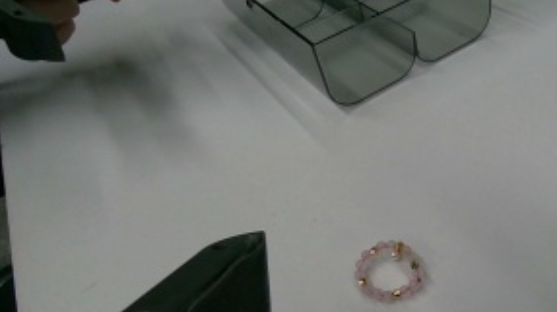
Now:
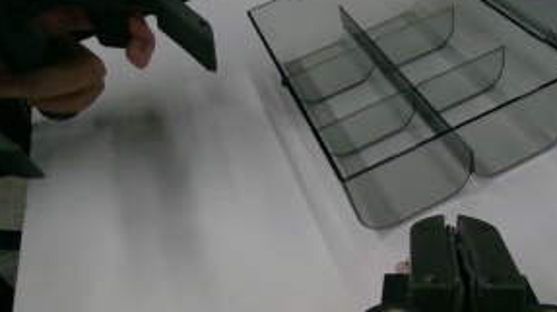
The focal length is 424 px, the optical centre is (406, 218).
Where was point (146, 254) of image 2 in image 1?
[139, 155]
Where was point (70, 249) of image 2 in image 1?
[62, 163]
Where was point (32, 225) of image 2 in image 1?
[17, 154]
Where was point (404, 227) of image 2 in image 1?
[366, 105]
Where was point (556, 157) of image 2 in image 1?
[481, 45]
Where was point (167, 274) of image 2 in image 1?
[163, 164]
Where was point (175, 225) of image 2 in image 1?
[163, 133]
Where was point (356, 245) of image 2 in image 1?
[328, 120]
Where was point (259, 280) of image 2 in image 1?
[247, 154]
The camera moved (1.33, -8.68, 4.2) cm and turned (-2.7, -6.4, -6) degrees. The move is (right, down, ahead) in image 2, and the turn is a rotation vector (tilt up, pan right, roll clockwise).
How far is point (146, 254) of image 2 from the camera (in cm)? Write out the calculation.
Match in image 1: (139, 155)
Lens distortion: small
With the camera's turn undone = (139, 155) rotated by (2.7, 6.4, 6) degrees = (207, 115)
Shift in y = 115 - 254 = -139 px
Pixels from centre = 115 - 218 = -103 px
Depth = (focal length * move down - pixels from centre * move ahead) / shift = (424 * (-8.68) - (-103) * 4.2) / (-139) = (-3680.32 - (-432.6)) / (-139) = -3247.72 / (-139) = 23.4 cm
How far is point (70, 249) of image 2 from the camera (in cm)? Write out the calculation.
Match in image 1: (62, 163)
Lens distortion: small
With the camera's turn undone = (62, 163) rotated by (2.7, 6.4, 6) degrees = (140, 117)
Shift in y = 117 - 249 = -132 px
Pixels from centre = 117 - 218 = -101 px
Depth = (focal length * move down - pixels from centre * move ahead) / shift = (424 * (-8.68) - (-101) * 4.2) / (-132) = (-3680.32 - (-424.2)) / (-132) = -3256.12 / (-132) = 24.7 cm
